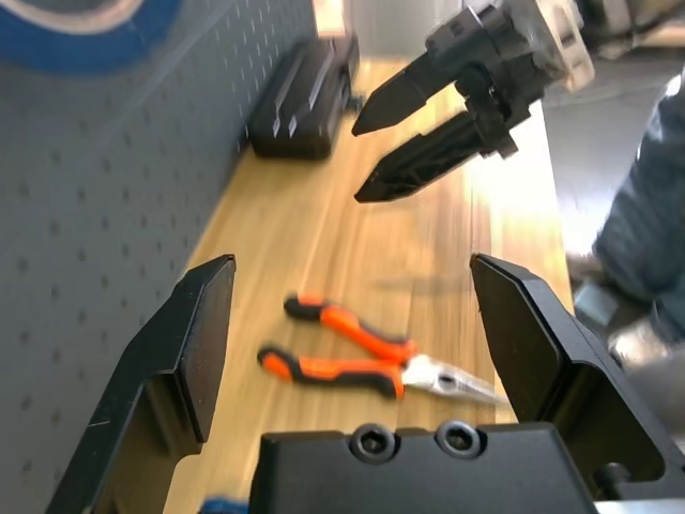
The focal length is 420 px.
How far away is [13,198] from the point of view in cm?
19.0

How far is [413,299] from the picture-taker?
0.315 metres

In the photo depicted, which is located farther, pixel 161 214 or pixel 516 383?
pixel 161 214

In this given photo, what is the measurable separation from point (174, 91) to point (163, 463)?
291mm

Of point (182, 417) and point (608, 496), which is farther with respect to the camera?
point (182, 417)

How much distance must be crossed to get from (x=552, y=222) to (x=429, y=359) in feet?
0.560

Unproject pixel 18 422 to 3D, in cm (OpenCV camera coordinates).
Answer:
(-15.7, 7.9, 20.3)

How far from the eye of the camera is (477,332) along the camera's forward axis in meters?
0.292

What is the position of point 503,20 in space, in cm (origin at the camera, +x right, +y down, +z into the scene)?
(8.8, -13.0, 22.7)

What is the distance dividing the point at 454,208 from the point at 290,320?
0.174m

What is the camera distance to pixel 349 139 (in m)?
0.449

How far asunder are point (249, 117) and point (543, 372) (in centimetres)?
41.8

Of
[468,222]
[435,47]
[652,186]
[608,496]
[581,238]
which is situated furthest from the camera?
[581,238]

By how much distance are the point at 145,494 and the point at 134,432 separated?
13 millimetres

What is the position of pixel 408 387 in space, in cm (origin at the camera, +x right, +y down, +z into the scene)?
(4.3, 8.2, 27.3)

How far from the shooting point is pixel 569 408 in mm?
87

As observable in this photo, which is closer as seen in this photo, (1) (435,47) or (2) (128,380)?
(2) (128,380)

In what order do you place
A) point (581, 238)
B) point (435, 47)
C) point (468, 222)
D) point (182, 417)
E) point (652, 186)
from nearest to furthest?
point (182, 417) → point (435, 47) → point (468, 222) → point (652, 186) → point (581, 238)

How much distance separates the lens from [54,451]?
22.7cm

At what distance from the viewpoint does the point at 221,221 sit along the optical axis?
37.9cm

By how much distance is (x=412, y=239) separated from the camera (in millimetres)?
351

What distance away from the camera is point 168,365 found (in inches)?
3.15

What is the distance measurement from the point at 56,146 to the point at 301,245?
18.8 cm
